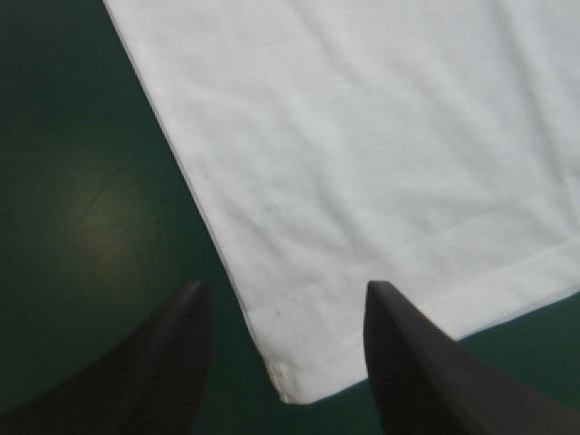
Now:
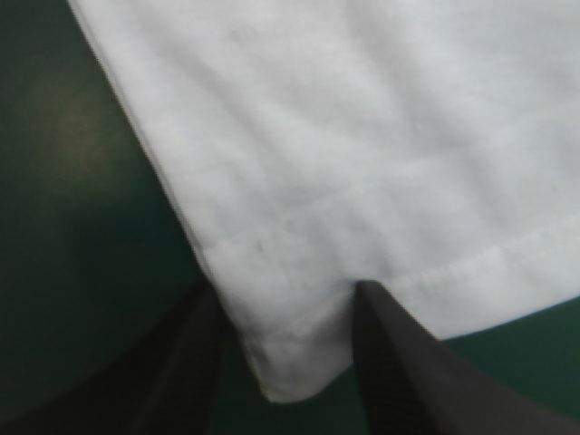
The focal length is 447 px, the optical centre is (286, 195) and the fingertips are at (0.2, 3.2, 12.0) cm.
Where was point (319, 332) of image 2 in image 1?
[311, 365]
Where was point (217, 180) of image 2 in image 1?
[256, 276]
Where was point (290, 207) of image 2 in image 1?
[294, 290]
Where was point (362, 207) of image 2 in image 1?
[332, 289]
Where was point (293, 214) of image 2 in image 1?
[296, 293]
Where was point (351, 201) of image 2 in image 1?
[326, 286]
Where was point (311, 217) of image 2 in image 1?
[305, 295]
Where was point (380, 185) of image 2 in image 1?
[341, 277]
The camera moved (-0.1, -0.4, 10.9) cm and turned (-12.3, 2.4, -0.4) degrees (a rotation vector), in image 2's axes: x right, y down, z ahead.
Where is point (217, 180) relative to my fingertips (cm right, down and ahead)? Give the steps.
In image 1: (256, 276)
Lens distortion: too large to triangulate
Depth ≈ 10.5 cm
Right of the camera = (x − centre x) × depth ÷ focal length = (217 − 286) × 10.5 ÷ 447 = -1.6 cm
Down from the camera = (y − centre y) × depth ÷ focal length = (180 − 195) × 10.5 ÷ 447 = -0.4 cm
Offset = (right, down, depth) − fingertips = (-1.6, -0.4, 10.5) − (0.2, 3.2, 12.0) = (-1.8, -3.6, -1.5) cm
Between the fingers? no
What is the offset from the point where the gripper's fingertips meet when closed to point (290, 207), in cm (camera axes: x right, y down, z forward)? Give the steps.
In image 1: (294, 290)
Lens distortion: small, but the shift is too small to rely on once the turn is undone
Depth ≈ 10.9 cm
Right of the camera = (x − centre x) × depth ÷ focal length = (290 − 286) × 10.9 ÷ 447 = 0.1 cm
Down from the camera = (y − centre y) × depth ÷ focal length = (207 − 195) × 10.9 ÷ 447 = 0.3 cm
Offset = (right, down, depth) − fingertips = (0.1, 0.3, 10.9) − (0.2, 3.2, 12.0) = (-0.1, -2.9, -1.1) cm
Between the fingers? no
